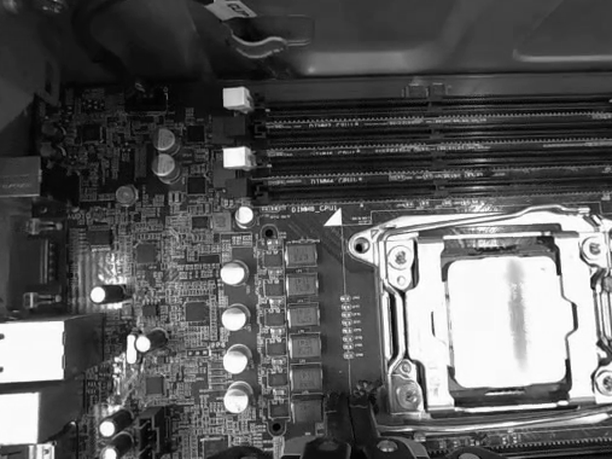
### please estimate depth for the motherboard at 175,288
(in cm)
17 centimeters

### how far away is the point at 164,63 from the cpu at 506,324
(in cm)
15 centimeters

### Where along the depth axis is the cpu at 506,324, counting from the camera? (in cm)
16 centimeters

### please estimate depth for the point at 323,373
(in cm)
17 centimeters

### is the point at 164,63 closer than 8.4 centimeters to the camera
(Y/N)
N

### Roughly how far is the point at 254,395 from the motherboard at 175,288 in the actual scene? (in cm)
5 centimeters

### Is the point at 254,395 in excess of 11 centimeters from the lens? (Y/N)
Y

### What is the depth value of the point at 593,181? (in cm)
17 centimeters

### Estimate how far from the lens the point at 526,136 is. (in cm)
17 centimeters

